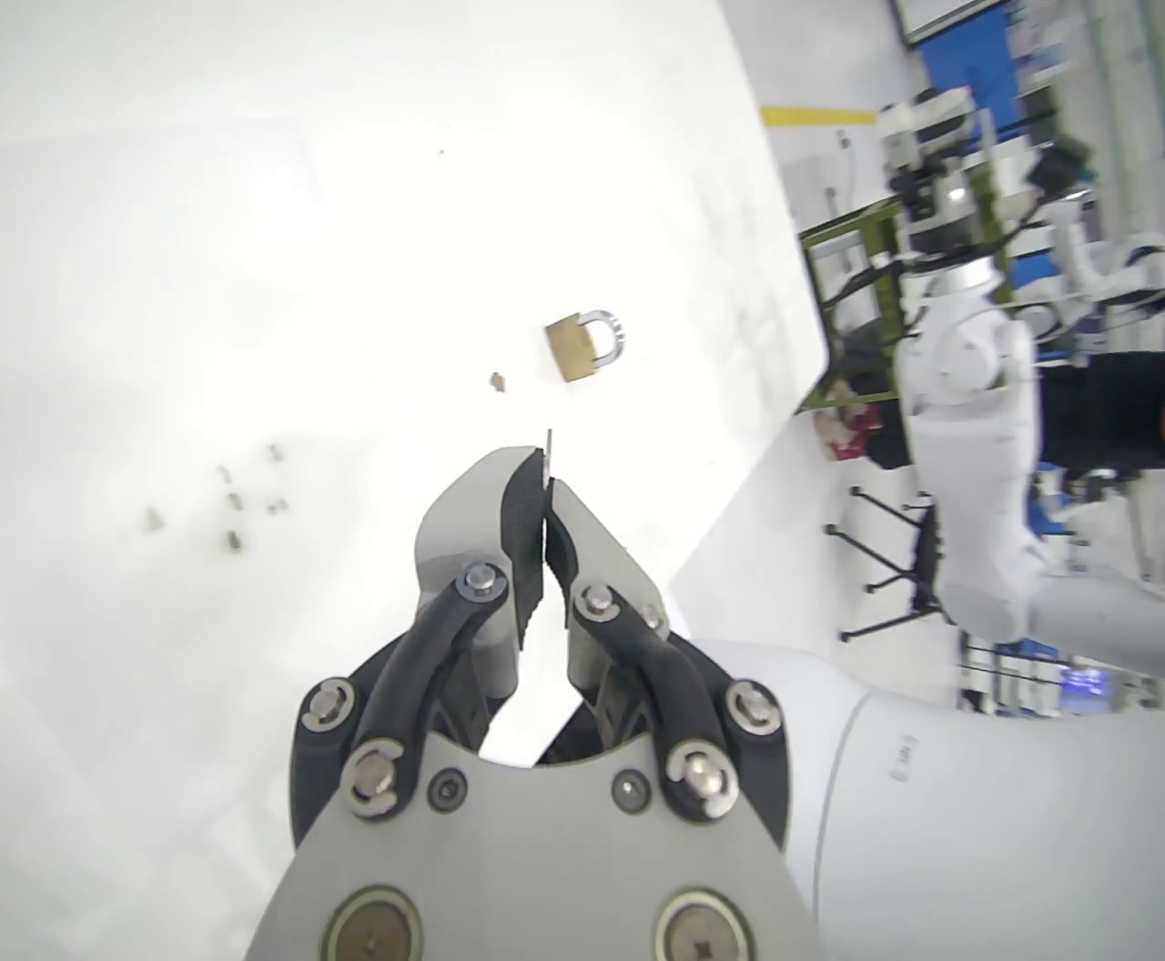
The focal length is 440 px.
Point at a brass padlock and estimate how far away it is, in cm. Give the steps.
Position in the image: (572, 348)
Edges: (576, 313), (598, 368)
Size in pixels = √((598 - 576)² + (368 - 313)²) = 59 px
Actual size ≈ 4.1 cm
Depth = focal length × actual size / size in pixels = 440 × 4.1 / 59 = 30.6 cm
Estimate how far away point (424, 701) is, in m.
0.070
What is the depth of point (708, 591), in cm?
158.3
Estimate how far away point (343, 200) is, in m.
0.235
